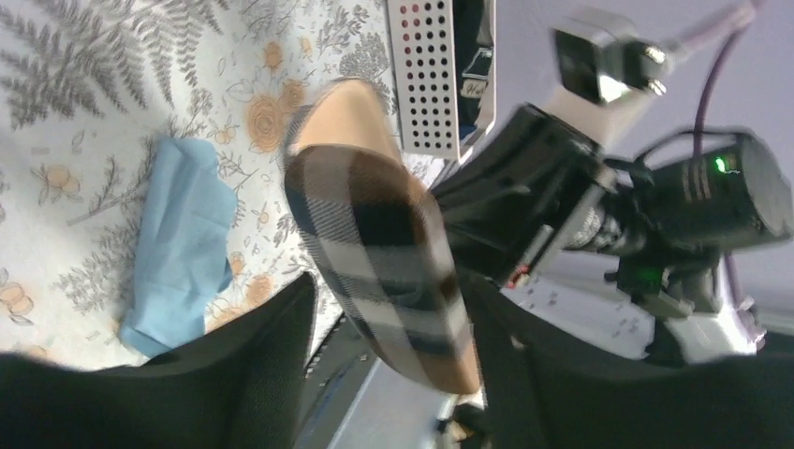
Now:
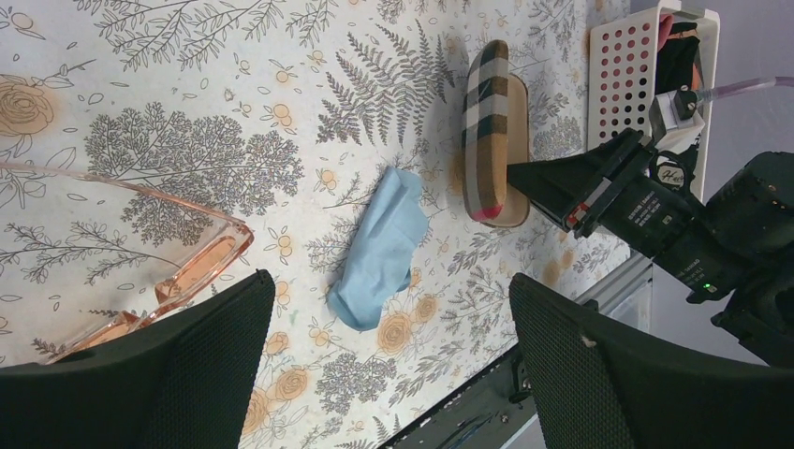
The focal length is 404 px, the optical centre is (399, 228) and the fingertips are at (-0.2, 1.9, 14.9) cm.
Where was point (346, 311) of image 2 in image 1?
[156, 344]
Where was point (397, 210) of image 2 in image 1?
[192, 194]
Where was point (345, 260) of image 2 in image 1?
[131, 281]
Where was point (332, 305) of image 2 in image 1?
[131, 342]
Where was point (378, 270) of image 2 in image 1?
[185, 277]
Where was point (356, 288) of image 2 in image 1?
[160, 312]
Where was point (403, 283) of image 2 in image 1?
[223, 280]
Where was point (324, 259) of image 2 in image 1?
[97, 291]
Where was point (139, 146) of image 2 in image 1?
out of view
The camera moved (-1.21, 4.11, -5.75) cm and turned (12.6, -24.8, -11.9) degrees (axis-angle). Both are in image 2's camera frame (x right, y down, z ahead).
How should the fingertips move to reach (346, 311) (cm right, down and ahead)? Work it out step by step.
Match in image 1: (156, 344)
Lens distortion: small
Corrected for the turn = (156, 344) rotated by (-12.6, 24.8, 11.9) degrees = (321, 389)
Disparity in y = 389 − 311 = 78 px
Pixels from centre = 389 − 228 = 161 px
Depth = (focal length × move down − pixels from centre × move ahead) / disparity = (404 × 4.11 − 161 × (-5.75)) / 78 = (1660.44 − (-925.75)) / 78 = 2586.19 / 78 = 33.2 cm
Right of the camera = (x − centre x) × depth / focal length = (346 − 399) × 33.2 / 404 = -4.4 cm
Down from the camera = (y − centre y) × depth / focal length = (311 − 228) × 33.2 / 404 = 6.8 cm
Offset = (right, down, depth) − fingertips = (-4.4, 6.8, 33.2) − (-0.2, 1.9, 14.9) = (-4.2, 4.9, 18.3) cm
Between the fingers? no
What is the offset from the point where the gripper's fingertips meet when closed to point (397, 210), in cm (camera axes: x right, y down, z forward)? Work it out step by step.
Match in image 1: (192, 194)
Lens distortion: small
Corrected for the turn = (192, 194) rotated by (-12.6, 24.8, 11.9) degrees = (383, 262)
Disparity in y = 262 − 210 = 52 px
Pixels from centre = 262 − 228 = 34 px
Depth = (focal length × move down − pixels from centre × move ahead) / disparity = (404 × 4.11 − 34 × (-5.75)) / 52 = (1660.44 − (-195.5)) / 52 = 1855.94 / 52 = 35.7 cm
Right of the camera = (x − centre x) × depth / focal length = (397 − 399) × 35.7 / 404 = -0.2 cm
Down from the camera = (y − centre y) × depth / focal length = (210 − 228) × 35.7 / 404 = -1.6 cm
Offset = (right, down, depth) − fingertips = (-0.2, -1.6, 35.7) − (-0.2, 1.9, 14.9) = (0.0, -3.5, 20.8) cm
Between the fingers? no
